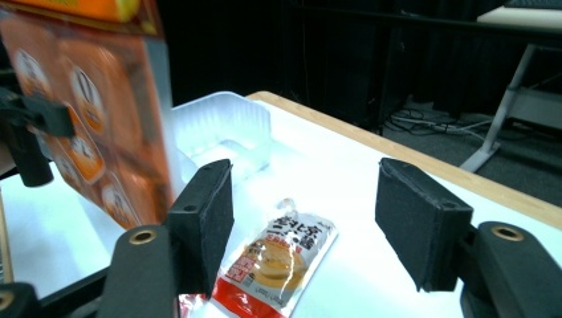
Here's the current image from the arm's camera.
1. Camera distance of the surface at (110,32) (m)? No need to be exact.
The camera is 0.14 meters from the surface at (110,32).
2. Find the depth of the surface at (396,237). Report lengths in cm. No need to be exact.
9 centimeters, roughly.
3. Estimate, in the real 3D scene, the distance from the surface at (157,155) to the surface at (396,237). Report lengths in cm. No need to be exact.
Roughly 13 centimeters in a straight line.
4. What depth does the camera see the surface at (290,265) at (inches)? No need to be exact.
It's about 12 inches away.
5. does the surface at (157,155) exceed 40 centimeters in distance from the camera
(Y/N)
N.
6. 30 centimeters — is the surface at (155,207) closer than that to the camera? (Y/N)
Y.
